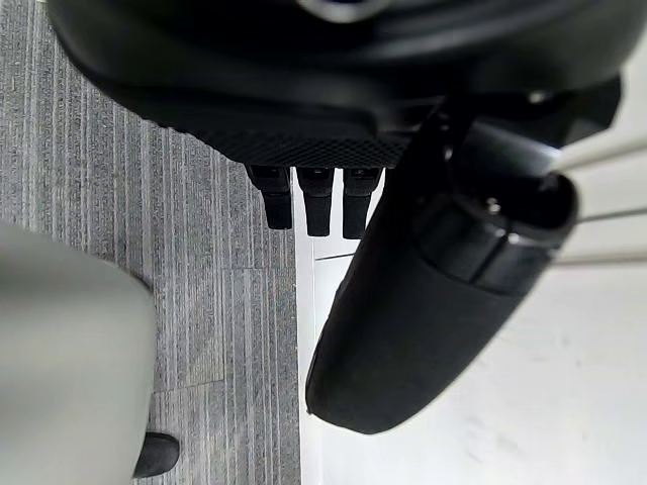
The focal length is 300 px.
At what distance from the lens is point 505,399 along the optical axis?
0.249 m

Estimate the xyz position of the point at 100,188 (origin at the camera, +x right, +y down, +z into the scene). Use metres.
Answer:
(-0.393, -0.114, 0.497)

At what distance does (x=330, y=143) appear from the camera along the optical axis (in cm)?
7.5

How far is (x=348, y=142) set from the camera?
7.5 cm

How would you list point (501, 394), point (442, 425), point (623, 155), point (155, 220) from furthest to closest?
1. point (155, 220)
2. point (442, 425)
3. point (501, 394)
4. point (623, 155)

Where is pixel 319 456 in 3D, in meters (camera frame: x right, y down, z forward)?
(-0.034, 0.368, 0.557)

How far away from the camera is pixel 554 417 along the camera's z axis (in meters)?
0.217

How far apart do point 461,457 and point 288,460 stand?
460 mm

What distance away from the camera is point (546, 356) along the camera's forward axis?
0.223 meters

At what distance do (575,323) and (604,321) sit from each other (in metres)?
0.016

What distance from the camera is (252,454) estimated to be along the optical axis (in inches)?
23.13

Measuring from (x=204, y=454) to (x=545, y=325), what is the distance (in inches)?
23.49

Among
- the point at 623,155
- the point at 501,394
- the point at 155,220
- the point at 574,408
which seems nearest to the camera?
the point at 623,155

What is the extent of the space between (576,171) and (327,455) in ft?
1.832

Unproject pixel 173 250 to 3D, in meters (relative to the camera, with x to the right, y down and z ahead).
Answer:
(-0.297, -0.013, 0.543)

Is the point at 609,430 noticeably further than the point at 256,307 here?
No

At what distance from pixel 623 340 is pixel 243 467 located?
2.091 feet

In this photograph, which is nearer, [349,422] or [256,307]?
[349,422]

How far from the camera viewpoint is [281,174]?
0.123 m

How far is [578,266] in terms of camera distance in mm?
204

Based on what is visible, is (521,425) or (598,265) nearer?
(598,265)

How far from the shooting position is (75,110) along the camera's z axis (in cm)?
48.6

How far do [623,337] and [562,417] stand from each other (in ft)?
0.238
